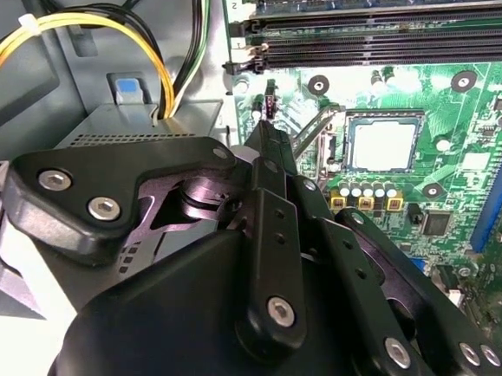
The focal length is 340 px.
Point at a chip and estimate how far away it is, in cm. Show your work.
Position in the image: (436, 224)
Endpoints: (424, 223), (449, 223)
Apparent span = 449 - 424 = 25 px
Physical span ~ 1.6 cm
Distance from the camera = focal length * physical span / apparent span = 340 * 1.6 / 25 = 21.8 cm
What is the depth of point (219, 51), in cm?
19.9
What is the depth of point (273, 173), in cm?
12.1
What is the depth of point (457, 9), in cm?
15.8
